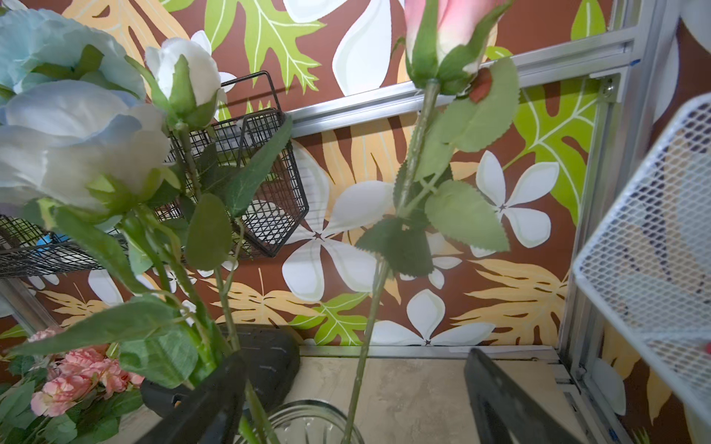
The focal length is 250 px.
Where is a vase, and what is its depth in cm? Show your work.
Location: (307, 421)
Endpoints: (270, 421), (346, 421)
Apparent size = 346 - 270 = 76 px
Real size ≈ 5.2 cm
Distance = focal length · real size / apparent size = 250 · 5.2 / 76 = 17.1 cm
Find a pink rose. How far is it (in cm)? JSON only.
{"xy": [60, 393], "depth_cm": 41.2}
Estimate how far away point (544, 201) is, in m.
0.33
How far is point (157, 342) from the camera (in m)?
0.15
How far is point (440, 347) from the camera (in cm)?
44.9
